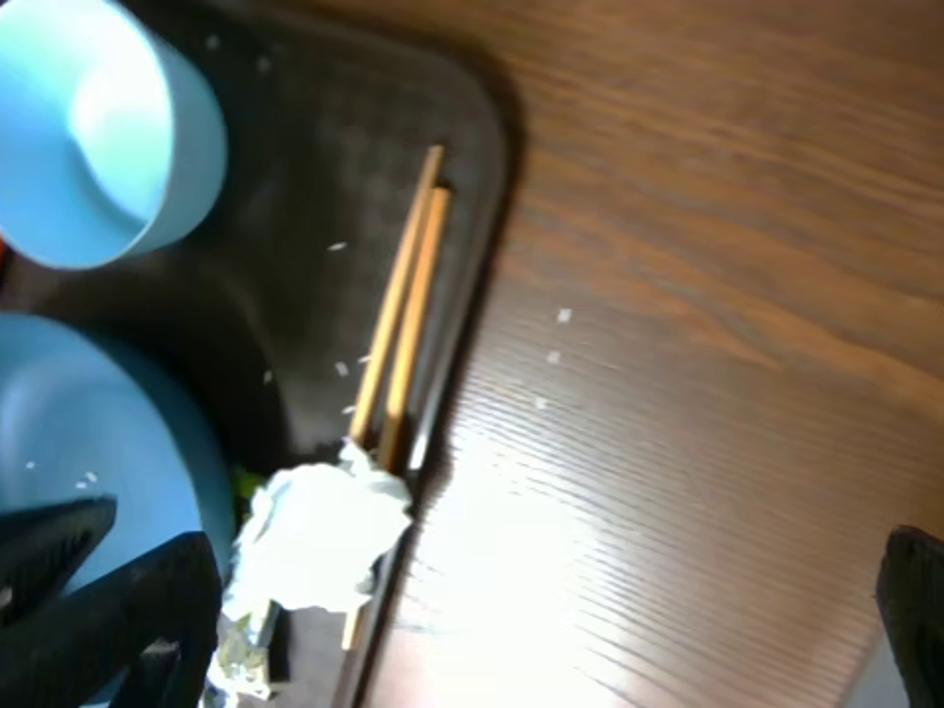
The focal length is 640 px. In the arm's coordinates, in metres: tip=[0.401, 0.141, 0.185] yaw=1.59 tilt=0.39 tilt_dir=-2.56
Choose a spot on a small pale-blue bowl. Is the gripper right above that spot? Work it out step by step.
Small pale-blue bowl: at (91, 118)
Where the gripper would land: (651, 388)
Gap right in the image ≈ -0.286 m
Gap up in the image ≈ 0.131 m
Image right, in the arm's axes = (cos(yaw), sin(yaw)) = (cos(1.59), sin(1.59)) = (-0.019, 1.000)
Image up, in the arm's axes = (-sin(yaw), cos(yaw)) = (-1.000, -0.019)
Move = gap right × image right + gap up × image up = -0.286 × (-0.019, 1.000) + 0.131 × (-1.000, -0.019) = (-0.126, -0.288) m
Goal = tip + move = (0.401, 0.141) + (-0.126, -0.288) = (0.275, -0.147) m
Distance to move = √((-0.126)² + (-0.288)²) = 0.314 m
Lined up (within 0.02 m)? 0.314 ≥ 0.02, so no
